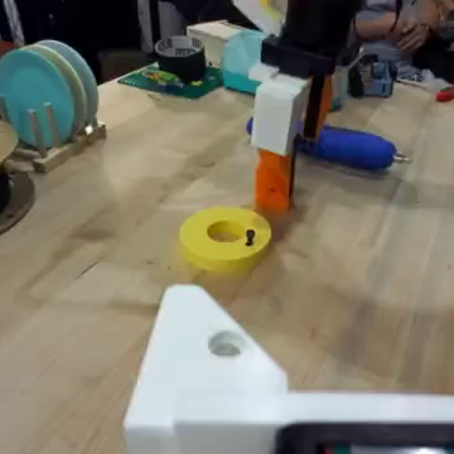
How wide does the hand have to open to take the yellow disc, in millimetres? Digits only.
87
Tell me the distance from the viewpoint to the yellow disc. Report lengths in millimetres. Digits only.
469
